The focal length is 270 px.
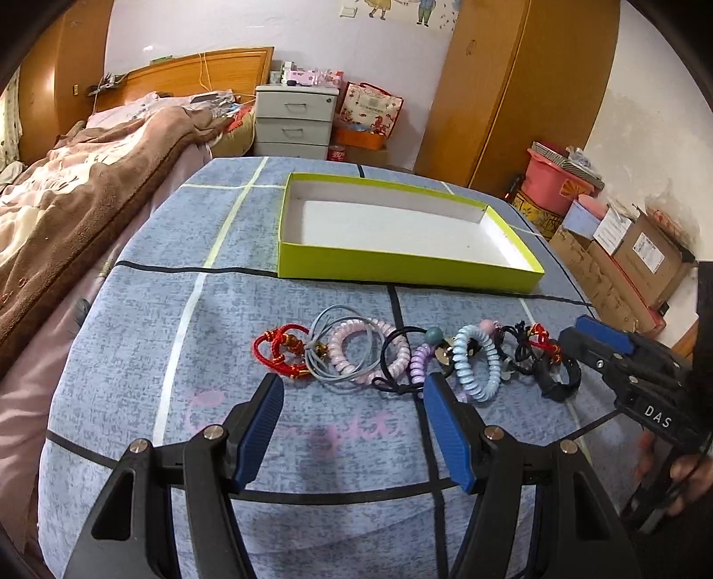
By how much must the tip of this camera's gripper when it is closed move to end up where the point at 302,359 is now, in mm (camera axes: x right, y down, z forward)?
(-31, -1, 39)

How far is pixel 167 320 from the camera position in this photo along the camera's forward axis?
0.163m

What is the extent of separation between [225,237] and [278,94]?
1.188m

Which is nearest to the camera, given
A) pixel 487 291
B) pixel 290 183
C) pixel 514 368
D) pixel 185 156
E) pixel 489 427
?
pixel 489 427

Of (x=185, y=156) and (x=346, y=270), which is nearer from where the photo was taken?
(x=346, y=270)

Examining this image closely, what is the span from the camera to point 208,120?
906 mm

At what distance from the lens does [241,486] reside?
60mm

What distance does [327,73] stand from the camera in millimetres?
1129

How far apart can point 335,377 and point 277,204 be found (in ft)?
0.732

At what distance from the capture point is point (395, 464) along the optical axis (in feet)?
0.432

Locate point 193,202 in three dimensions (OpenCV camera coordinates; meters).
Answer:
(-0.189, -0.125, 0.271)

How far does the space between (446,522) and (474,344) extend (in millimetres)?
127

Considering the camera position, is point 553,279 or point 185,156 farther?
point 185,156

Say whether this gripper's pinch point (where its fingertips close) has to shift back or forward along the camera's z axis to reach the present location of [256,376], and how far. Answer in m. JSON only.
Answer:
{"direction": "forward", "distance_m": 0.027}

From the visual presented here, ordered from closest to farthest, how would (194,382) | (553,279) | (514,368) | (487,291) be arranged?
(194,382)
(514,368)
(487,291)
(553,279)

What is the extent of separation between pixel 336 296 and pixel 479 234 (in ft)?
0.800

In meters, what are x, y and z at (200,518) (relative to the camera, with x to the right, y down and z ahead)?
(-0.034, 0.048, 0.041)

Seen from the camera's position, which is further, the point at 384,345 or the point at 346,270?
the point at 346,270

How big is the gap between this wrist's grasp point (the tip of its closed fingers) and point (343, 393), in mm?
35

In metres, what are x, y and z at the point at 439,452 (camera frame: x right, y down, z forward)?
(0.052, 0.086, 0.140)

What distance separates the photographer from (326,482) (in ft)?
0.395

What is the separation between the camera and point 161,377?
0.450ft

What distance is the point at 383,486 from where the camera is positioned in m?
0.122

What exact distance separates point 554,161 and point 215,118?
1.498 metres

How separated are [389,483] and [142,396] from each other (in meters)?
0.153

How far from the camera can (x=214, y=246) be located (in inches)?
8.84

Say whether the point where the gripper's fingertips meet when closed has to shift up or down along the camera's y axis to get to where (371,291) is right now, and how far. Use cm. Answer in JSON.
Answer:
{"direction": "up", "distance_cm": 4.7}
